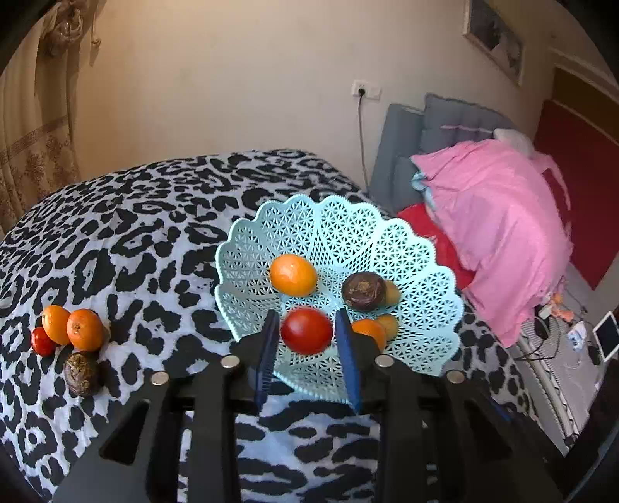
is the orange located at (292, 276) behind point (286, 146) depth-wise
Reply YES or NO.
NO
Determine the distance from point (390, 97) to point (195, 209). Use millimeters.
1321 mm
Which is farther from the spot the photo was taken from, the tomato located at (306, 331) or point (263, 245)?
Point (263, 245)
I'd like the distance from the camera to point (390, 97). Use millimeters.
1090 mm
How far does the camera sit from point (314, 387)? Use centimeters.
12.5 cm
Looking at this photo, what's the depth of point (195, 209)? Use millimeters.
298 mm
